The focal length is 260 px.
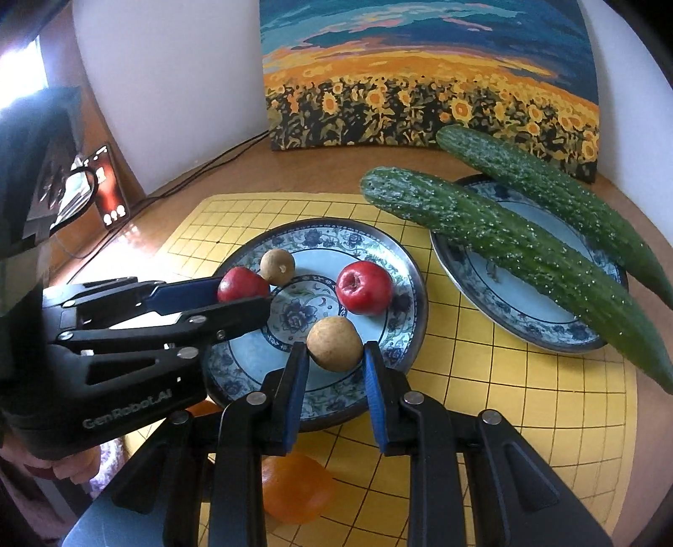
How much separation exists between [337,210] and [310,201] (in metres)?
0.035

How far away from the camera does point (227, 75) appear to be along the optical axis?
0.314 m

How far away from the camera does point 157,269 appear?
0.743 ft

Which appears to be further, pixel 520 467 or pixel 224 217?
pixel 224 217

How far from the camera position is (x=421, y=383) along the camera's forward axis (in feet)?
0.405

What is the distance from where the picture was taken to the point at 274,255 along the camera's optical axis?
0.164 meters

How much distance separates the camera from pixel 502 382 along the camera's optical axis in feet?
0.368

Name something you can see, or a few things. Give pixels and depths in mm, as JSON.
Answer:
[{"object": "sunflower painting", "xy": [429, 76], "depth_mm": 229}, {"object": "yellow grid mat", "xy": [505, 400], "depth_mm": 106}, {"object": "red apple", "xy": [364, 287], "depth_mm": 130}, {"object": "tan round fruit", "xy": [276, 266], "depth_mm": 162}, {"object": "blue patterned plate", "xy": [404, 261], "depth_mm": 156}, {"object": "orange fruit", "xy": [295, 488], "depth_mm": 77}]

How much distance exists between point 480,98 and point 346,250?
267 mm

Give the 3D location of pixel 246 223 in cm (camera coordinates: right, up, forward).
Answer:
(-8.9, 5.8, 23.9)

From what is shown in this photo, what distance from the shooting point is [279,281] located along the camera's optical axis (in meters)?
0.166

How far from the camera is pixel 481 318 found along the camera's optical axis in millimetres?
138

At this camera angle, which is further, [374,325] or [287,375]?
[374,325]

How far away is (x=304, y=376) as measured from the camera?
10.1cm

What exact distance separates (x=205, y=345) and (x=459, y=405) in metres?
0.124

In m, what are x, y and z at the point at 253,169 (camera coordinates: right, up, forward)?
(-0.121, 0.162, 0.333)

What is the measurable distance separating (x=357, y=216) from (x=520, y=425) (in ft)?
0.633

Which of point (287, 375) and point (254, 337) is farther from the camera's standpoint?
point (254, 337)
